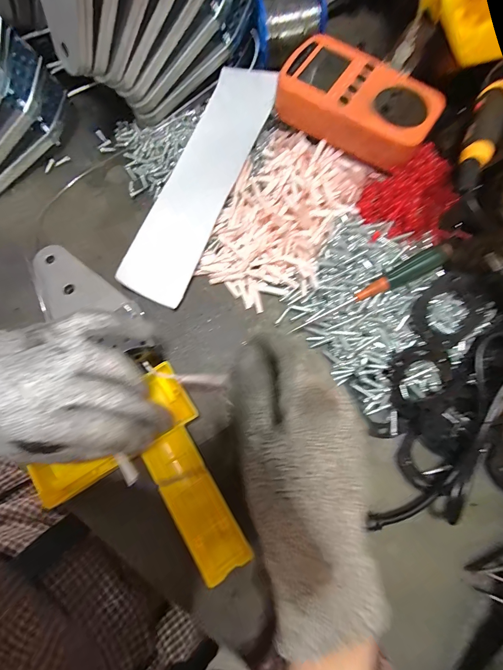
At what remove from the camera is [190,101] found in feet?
1.005

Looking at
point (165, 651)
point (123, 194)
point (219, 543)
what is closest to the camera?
point (219, 543)

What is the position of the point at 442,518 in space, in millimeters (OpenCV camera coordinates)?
(145, 139, 243)

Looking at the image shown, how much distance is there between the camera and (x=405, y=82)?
25.4cm

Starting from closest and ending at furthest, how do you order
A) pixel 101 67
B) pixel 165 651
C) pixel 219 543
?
1. pixel 219 543
2. pixel 101 67
3. pixel 165 651

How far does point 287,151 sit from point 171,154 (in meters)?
0.110

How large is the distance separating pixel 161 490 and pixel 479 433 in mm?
244

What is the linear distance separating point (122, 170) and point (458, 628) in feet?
1.509

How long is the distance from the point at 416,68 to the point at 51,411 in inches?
15.83

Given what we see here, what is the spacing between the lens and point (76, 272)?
0.876 feet

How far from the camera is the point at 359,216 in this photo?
0.271m

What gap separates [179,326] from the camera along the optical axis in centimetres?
27.5

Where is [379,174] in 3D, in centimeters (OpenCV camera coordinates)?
(10.9, -13.7, 27.2)

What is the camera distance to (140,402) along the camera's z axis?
209 mm

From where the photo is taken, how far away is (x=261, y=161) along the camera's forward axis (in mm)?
288

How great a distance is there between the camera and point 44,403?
0.574ft

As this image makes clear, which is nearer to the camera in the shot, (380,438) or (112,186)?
(380,438)

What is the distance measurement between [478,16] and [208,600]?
477 millimetres

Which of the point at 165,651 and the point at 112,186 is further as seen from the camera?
the point at 165,651

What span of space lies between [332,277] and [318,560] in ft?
0.648

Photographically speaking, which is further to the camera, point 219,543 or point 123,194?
point 123,194

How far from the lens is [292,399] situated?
177 mm

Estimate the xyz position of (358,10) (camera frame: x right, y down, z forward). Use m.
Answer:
(0.119, -0.362, 0.357)
